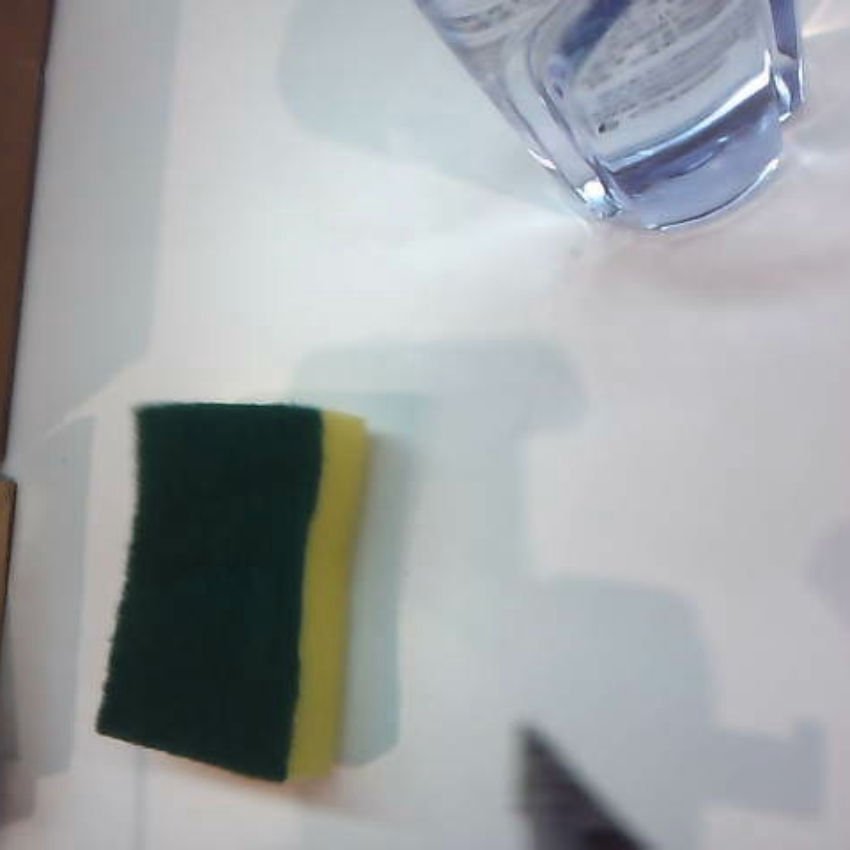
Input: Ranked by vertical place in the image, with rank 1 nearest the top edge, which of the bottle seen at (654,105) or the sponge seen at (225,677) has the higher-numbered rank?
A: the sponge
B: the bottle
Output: A
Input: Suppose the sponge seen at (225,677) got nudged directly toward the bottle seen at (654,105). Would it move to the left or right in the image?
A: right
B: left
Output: A
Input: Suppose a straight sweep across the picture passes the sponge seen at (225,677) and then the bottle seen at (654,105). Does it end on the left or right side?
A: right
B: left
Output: A
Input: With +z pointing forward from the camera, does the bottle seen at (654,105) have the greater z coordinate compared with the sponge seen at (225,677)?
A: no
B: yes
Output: A
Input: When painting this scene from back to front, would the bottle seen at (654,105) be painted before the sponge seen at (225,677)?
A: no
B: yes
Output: A
